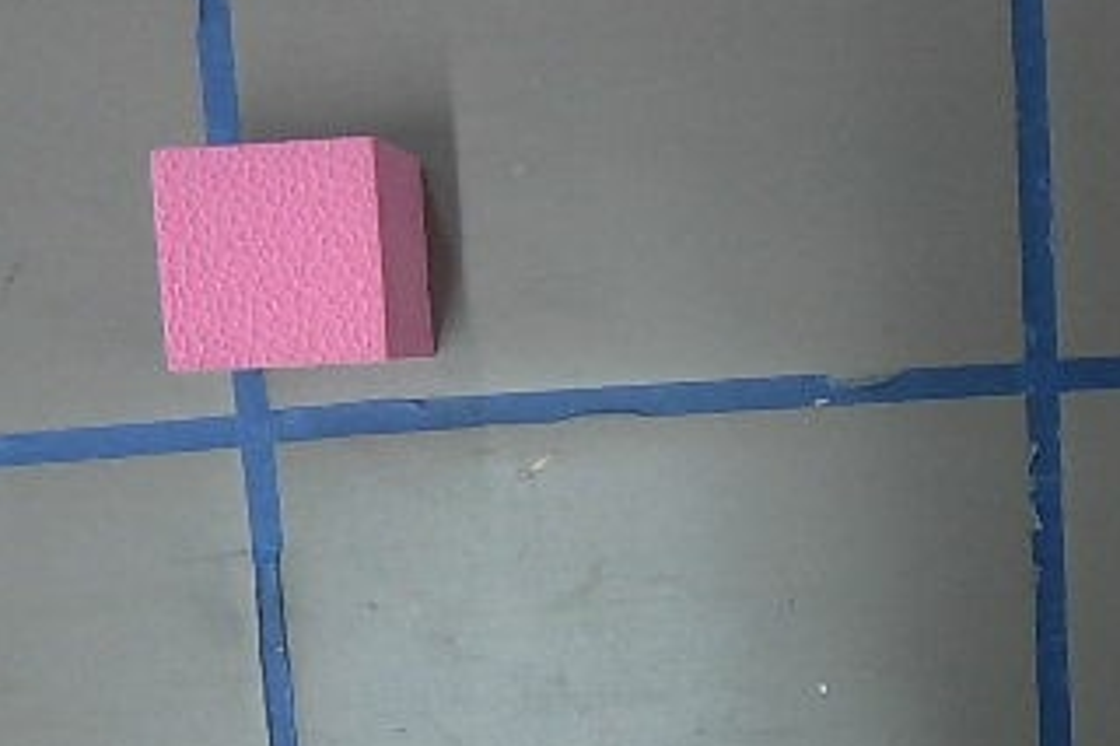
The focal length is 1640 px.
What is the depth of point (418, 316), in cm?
47.2
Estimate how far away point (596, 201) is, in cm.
48.6
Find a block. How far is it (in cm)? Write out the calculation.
Position in the image: (288, 243)
Endpoints: (160, 262), (426, 246)
Apparent size = sqrt((426 - 160)^2 + (262 - 246)^2) = 266 px
Actual size: about 7.3 cm
Depth = focal length * actual size / apparent size = 1640 * 7.3 / 266 = 45.0 cm
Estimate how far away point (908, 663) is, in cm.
49.9
